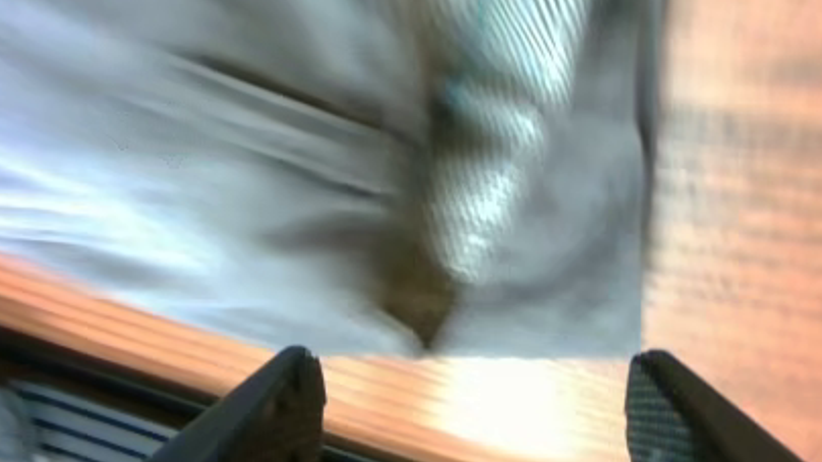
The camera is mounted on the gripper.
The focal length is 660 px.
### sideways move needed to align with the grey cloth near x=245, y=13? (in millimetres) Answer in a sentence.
The off-center distance of the grey cloth near x=245, y=13 from the gripper centerline is 62 mm to the left.

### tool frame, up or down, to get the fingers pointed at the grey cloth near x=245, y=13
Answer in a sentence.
To aim directly at the grey cloth near x=245, y=13, the end effector must shift, in its own frame, up.

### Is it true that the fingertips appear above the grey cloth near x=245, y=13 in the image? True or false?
False.

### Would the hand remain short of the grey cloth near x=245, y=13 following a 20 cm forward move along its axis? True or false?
false

